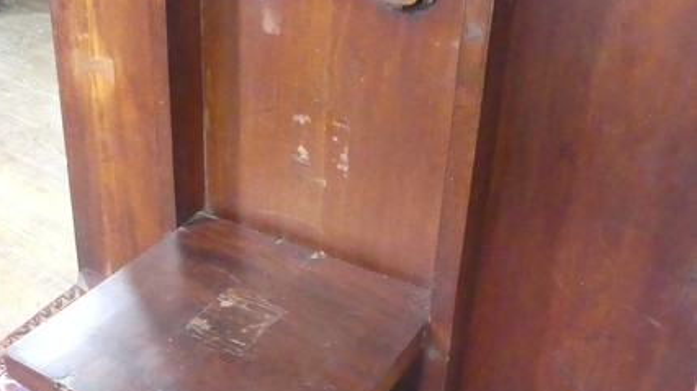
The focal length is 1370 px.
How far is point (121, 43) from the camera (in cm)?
167.0
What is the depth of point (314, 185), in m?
1.591
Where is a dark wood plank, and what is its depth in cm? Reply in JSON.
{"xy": [470, 123], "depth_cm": 136.9}
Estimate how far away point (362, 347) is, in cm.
146.3
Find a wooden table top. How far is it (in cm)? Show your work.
Location: (229, 359)
Opposite edges: (7, 359), (413, 359)
Apparent size = 413 - 7 = 406 px
Real size ≈ 43.0 cm
Depth = focal length × real size / apparent size = 1370 × 43.0 / 406 = 145.1 cm
